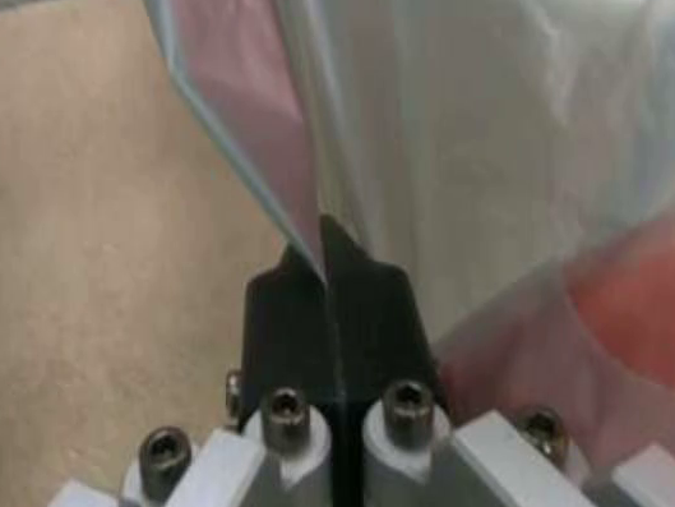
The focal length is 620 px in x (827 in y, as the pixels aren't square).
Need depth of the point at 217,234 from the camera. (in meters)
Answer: about 0.547 m
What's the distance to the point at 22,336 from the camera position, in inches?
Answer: about 18.2 in
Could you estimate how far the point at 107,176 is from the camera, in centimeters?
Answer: about 53.0 cm
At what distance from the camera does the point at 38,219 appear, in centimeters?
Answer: about 49.7 cm
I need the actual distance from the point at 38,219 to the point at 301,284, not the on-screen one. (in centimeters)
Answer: about 44.7 cm
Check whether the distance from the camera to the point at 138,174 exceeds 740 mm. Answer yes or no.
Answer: no
